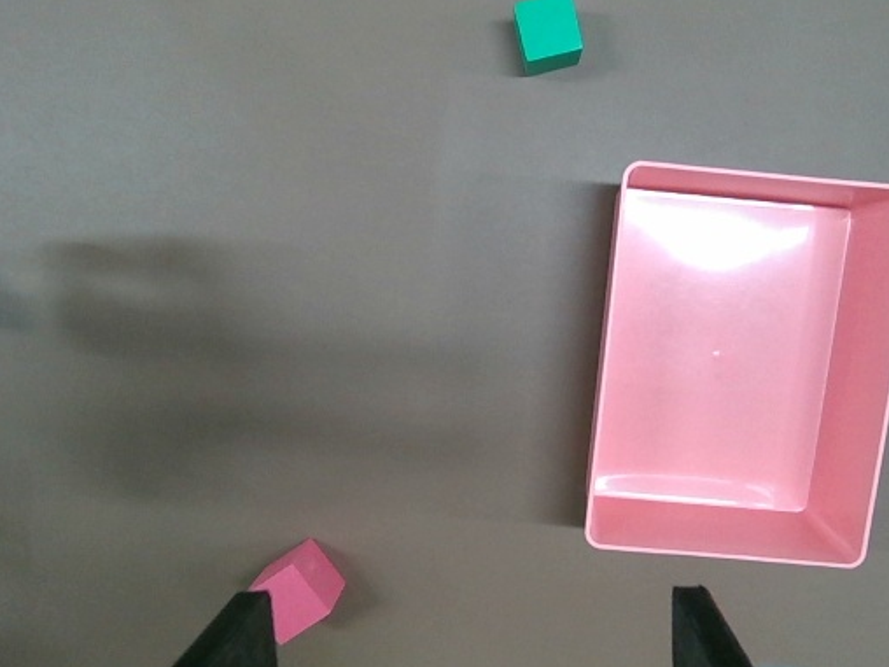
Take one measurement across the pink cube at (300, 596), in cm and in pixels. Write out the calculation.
Real size ≈ 7.0 cm
Opposite edges: (276, 560), (317, 621)
Size in the image = √((317 − 276)² + (621 − 560)²) = 73 px
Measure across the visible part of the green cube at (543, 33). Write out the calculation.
Real size ≈ 5.1 cm
Opposite edges: (518, 39), (578, 26)
Size in the image = √((578 − 518)² + (39 − 26)²) = 61 px
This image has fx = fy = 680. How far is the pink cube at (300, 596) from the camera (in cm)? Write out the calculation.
Depth = focal length × real size / size in the image = 680 × 7.0 / 73 = 65.2 cm
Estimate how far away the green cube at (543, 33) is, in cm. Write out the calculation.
Depth = focal length × real size / size in the image = 680 × 5.1 / 61 = 56.9 cm
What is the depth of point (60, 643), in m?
0.71
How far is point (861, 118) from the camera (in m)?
0.61
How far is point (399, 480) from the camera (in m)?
0.68
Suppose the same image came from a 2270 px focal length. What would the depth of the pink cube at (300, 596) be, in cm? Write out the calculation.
Depth = focal length × real size / size in the image = 2270 × 7.0 / 73 = 217.7 cm
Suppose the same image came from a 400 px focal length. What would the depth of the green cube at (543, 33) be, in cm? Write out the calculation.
Depth = focal length × real size / size in the image = 400 × 5.1 / 61 = 33.4 cm
